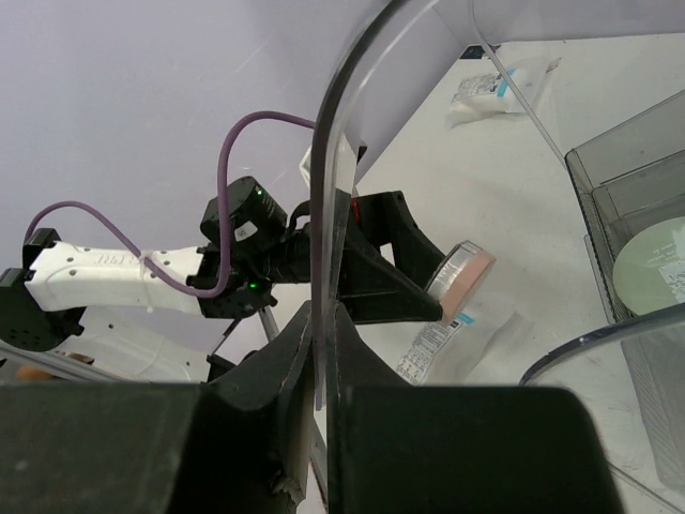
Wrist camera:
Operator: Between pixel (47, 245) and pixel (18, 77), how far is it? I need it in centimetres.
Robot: 38.4 cm
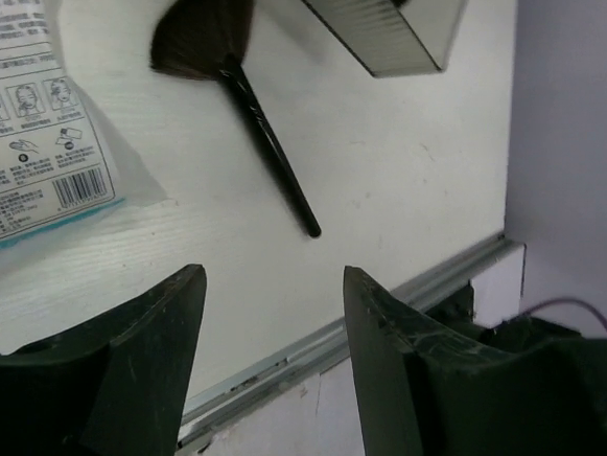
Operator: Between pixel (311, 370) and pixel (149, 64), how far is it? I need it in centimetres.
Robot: 27.2 cm
